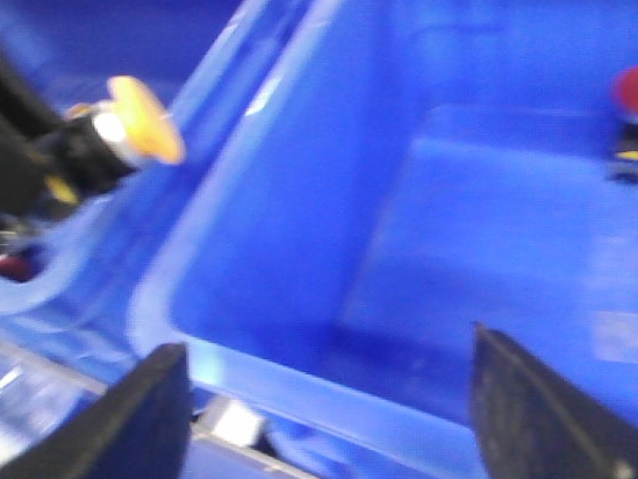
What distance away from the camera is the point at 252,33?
0.345m

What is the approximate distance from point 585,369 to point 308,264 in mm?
169

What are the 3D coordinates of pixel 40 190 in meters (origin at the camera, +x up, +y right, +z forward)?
(0.018, -0.102, 0.211)

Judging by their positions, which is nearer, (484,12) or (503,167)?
(484,12)

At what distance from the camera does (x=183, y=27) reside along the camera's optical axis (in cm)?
53.5

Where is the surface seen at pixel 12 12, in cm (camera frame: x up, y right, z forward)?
(24.4, -33.0, 61.3)

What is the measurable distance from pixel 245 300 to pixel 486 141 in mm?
251

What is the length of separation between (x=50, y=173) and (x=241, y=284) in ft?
0.335

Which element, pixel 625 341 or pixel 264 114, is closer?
pixel 264 114

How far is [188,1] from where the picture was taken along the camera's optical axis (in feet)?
1.654

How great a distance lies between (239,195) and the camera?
268 millimetres

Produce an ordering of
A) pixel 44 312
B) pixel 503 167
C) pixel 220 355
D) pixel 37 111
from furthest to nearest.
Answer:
1. pixel 503 167
2. pixel 44 312
3. pixel 37 111
4. pixel 220 355

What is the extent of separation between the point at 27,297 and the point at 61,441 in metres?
0.203

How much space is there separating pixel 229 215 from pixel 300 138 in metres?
0.070

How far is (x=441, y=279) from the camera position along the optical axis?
15.29 inches

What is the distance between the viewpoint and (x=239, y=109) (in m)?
0.341

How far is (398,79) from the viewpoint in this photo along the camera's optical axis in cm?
41.4

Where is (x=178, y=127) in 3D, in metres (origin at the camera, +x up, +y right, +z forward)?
(0.059, -0.074, 0.301)

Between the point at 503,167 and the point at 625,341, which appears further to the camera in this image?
the point at 503,167

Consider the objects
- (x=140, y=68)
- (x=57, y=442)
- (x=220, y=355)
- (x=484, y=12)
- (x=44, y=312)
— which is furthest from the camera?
(x=140, y=68)

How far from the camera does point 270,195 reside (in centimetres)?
29.0

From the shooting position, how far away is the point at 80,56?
2.095 ft

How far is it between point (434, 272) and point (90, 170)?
245mm
